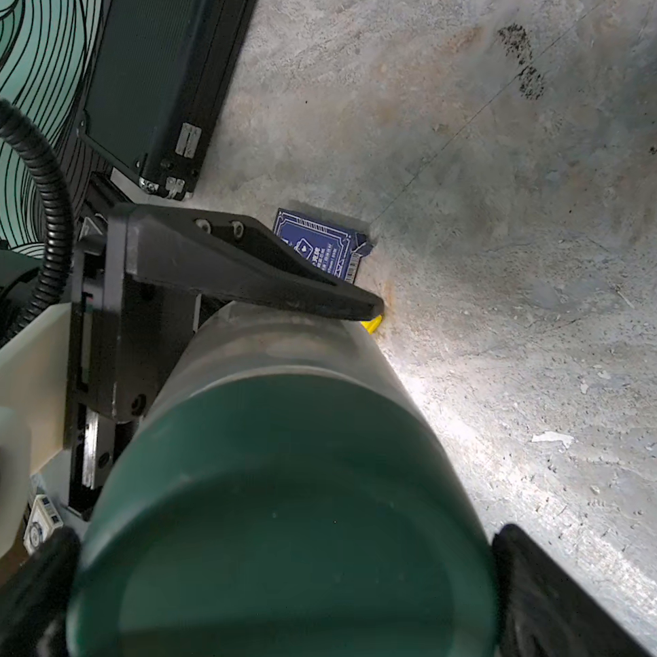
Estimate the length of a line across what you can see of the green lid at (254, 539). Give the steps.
True size ≈ 7.0 cm
Edges: (85, 539), (485, 539)
Apparent size = 485 − 85 = 400 px
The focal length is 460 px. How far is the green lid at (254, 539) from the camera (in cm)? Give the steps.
Distance from the camera = focal length × true size / apparent size = 460 × 7.0 / 400 = 8.1 cm
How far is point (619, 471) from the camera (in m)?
0.26
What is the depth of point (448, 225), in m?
0.34
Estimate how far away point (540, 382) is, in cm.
28.9
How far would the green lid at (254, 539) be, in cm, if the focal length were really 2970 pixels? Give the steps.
Distance from the camera = focal length × true size / apparent size = 2970 × 7.0 / 400 = 52.0 cm
